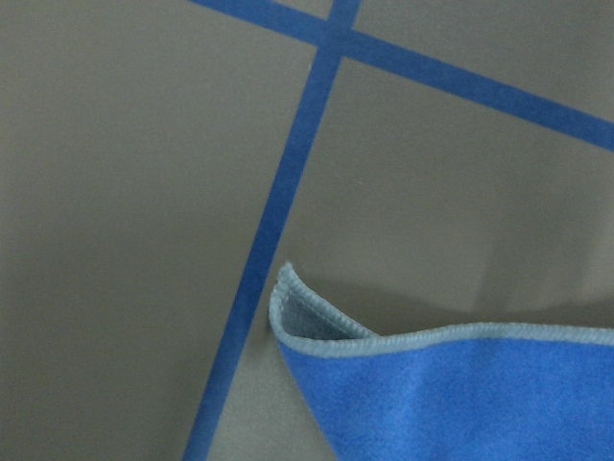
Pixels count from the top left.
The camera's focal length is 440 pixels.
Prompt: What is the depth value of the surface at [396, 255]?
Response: 0.182 meters or so.

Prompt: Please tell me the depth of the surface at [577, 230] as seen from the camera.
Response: Somewhere near 0.179 meters.

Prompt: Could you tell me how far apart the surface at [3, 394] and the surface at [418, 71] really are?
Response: Approximately 0.220 meters.

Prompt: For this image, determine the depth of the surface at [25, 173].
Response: The surface at [25, 173] sits about 0.177 meters away.

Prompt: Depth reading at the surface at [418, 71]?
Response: It's roughly 0.171 meters from the lens.

